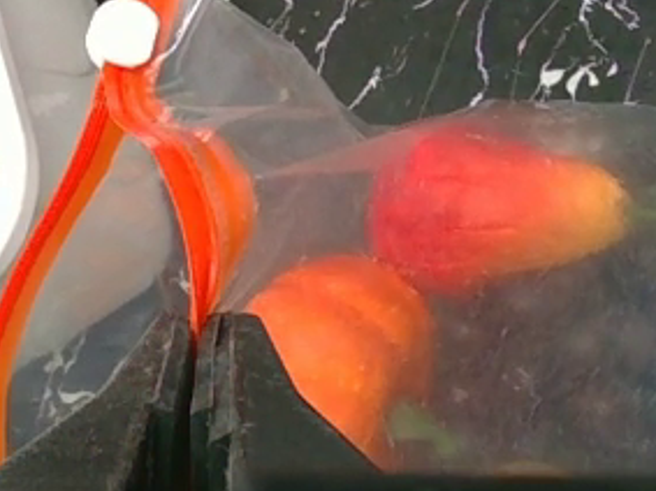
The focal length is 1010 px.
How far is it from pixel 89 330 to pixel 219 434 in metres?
0.409

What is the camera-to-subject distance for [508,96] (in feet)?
1.386

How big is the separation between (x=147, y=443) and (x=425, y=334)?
20.9cm

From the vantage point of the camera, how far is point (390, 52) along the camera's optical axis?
450mm

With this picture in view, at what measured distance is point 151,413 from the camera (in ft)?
0.341

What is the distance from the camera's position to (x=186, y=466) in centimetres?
12.3

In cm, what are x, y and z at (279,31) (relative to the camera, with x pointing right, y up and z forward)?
(-2.4, 10.2, 47.7)

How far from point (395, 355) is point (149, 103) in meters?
0.115

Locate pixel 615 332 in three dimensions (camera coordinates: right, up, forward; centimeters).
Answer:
(10.2, -3.1, 36.7)

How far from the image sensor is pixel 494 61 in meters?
0.427

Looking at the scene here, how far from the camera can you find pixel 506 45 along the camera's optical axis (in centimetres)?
42.7

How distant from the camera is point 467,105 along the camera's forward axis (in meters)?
0.429

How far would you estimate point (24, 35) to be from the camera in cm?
39.0

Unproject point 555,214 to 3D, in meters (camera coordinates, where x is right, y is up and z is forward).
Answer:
(0.067, 0.010, 0.305)

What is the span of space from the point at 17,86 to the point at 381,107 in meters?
0.164

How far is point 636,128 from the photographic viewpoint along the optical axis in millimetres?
393
